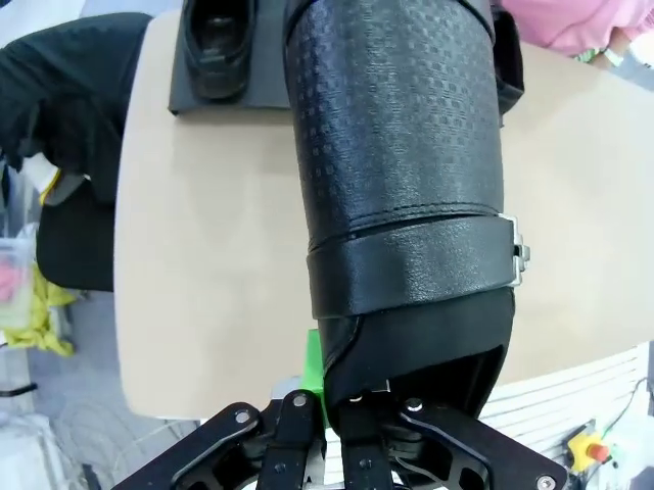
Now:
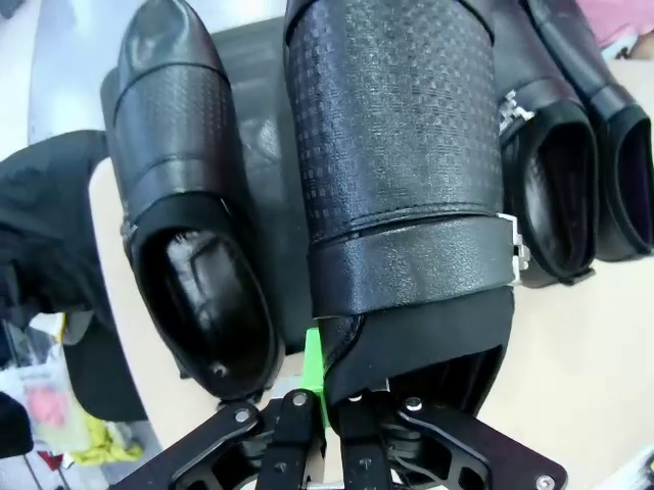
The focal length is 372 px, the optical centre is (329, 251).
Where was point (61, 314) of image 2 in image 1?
[57, 170]
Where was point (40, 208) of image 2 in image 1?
[86, 60]
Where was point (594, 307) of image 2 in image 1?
hidden
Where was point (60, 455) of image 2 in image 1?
out of view
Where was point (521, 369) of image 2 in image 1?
hidden
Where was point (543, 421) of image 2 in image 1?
hidden
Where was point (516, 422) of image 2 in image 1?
hidden
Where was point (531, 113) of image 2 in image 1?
out of view
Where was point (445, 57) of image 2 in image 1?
moved
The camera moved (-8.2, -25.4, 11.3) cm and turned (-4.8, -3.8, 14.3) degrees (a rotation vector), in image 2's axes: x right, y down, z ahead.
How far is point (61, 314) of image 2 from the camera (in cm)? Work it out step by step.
Match in image 1: (57, 170)
Lens distortion: too large to triangulate
Depth: about 73.1 cm
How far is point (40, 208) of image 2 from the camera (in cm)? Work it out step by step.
Match in image 1: (86, 60)
Lens distortion: too large to triangulate
Depth: about 50.0 cm
